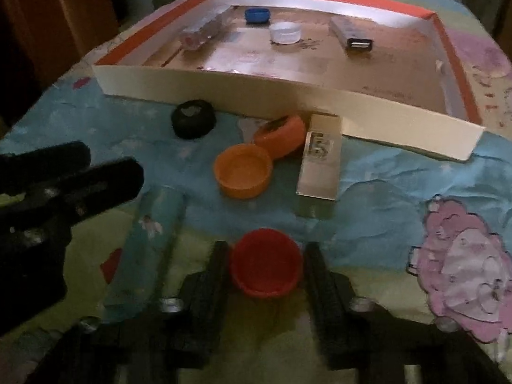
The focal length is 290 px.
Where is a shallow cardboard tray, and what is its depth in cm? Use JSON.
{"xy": [274, 93], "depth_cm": 17.1}
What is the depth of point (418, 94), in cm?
20.2
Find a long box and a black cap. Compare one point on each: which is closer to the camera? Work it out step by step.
Long box: at (321, 159), depth ≈ 14.3 cm
Black cap: at (193, 119), depth ≈ 17.9 cm
Compare the depths: 14.3 < 17.9
Closer to the camera: long box
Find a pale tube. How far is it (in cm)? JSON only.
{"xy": [153, 243], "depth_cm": 12.5}
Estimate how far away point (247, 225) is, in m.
0.140
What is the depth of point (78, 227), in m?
0.142
